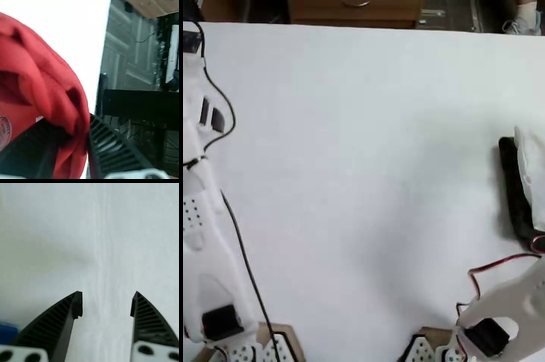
camera distance the surface at [144, 18] minus the surface at [54, 100]: 1.80 m.
sensor-to-surface at [86, 121] distance: 0.12 m.
distance to the surface at [167, 68] minus distance to the surface at [138, 106]: 0.75 m.
